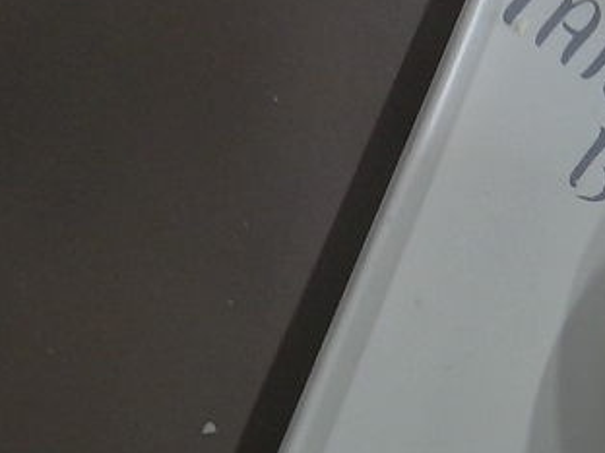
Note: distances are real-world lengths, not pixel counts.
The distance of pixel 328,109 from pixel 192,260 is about 6.1 cm.
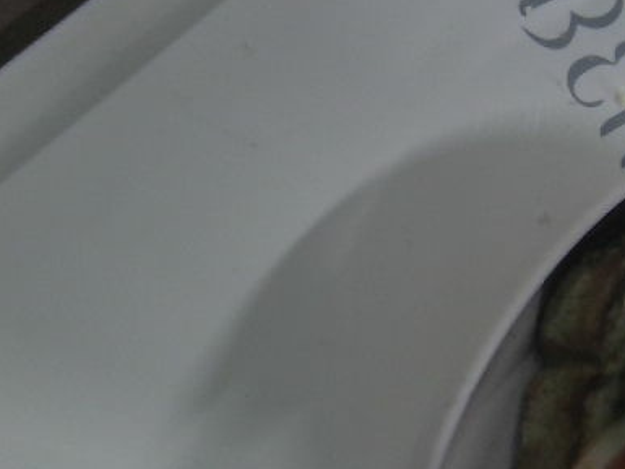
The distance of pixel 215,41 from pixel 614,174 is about 11.5 cm.
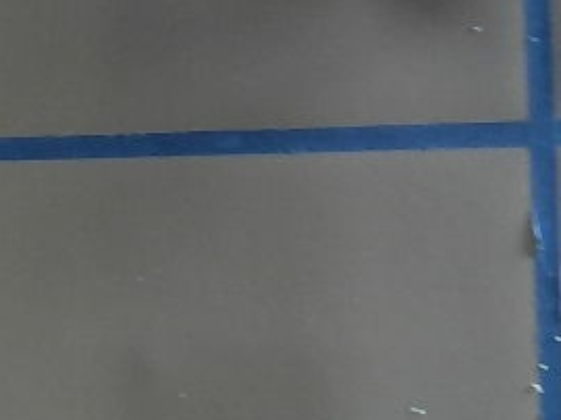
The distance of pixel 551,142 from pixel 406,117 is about 5.5 cm.
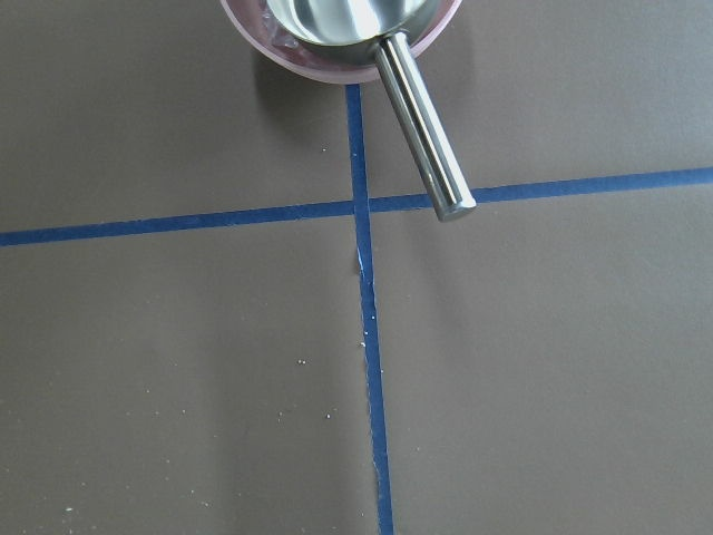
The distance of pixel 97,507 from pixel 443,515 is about 24.9 cm.
